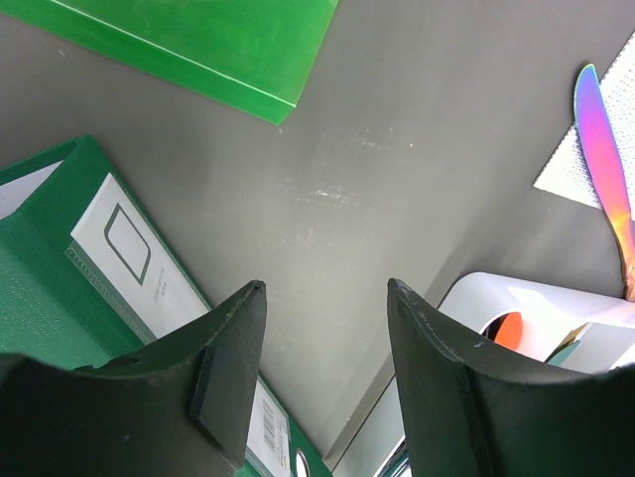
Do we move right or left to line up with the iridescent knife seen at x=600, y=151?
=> Right.
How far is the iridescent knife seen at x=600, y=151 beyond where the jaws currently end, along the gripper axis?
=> 9.9 centimetres.
